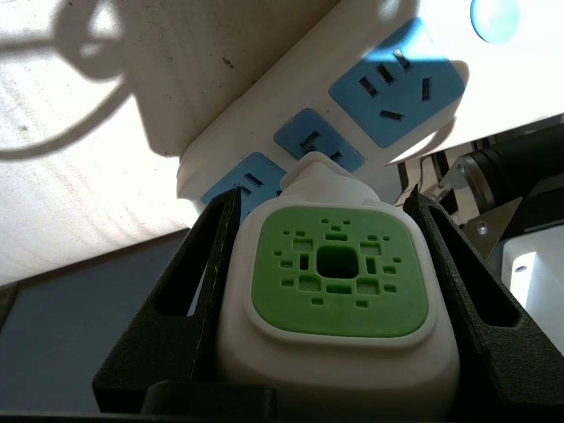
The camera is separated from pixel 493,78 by 17 centimeters.
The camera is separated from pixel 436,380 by 7 centimeters.
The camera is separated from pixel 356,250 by 8 centimeters.
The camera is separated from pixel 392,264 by 8 centimeters.
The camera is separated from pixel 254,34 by 14 centimeters.
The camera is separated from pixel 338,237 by 8 centimeters.
